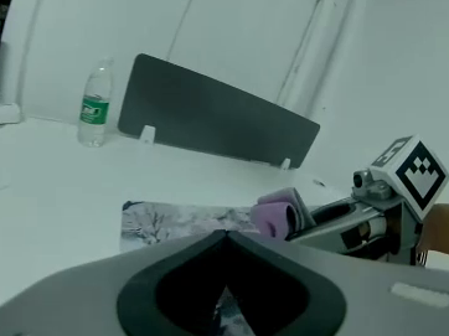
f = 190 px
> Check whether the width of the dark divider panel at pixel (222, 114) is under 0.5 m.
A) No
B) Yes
B) Yes
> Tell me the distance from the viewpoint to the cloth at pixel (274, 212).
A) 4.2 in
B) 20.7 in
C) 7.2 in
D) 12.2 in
C) 7.2 in
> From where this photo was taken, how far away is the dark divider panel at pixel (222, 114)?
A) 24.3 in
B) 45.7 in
A) 24.3 in
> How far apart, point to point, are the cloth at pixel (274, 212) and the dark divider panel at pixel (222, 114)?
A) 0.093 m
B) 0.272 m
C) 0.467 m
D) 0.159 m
C) 0.467 m
